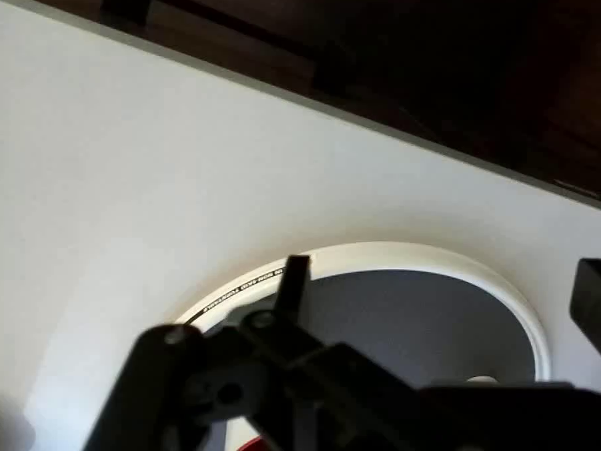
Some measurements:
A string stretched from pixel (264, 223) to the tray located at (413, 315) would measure 17cm.
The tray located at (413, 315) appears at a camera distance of 46cm.
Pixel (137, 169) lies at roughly 37cm from the camera.
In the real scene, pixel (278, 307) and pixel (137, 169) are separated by 27cm, point to point.
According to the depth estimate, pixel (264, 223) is 40cm from the camera.
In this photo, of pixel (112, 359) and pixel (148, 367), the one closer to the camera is pixel (148, 367).
